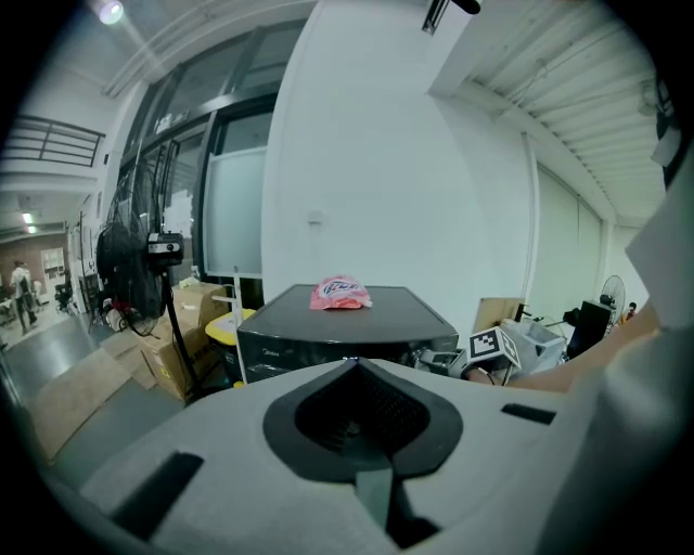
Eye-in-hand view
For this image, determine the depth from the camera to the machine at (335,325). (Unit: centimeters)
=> 41.7 cm
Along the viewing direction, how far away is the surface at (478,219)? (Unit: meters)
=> 1.012 m
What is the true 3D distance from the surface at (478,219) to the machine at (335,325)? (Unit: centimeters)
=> 129.1 cm
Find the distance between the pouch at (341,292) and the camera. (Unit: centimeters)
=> 58.1 cm
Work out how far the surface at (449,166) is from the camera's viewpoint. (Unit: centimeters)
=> 93.1 cm
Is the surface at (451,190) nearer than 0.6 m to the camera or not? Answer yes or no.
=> no
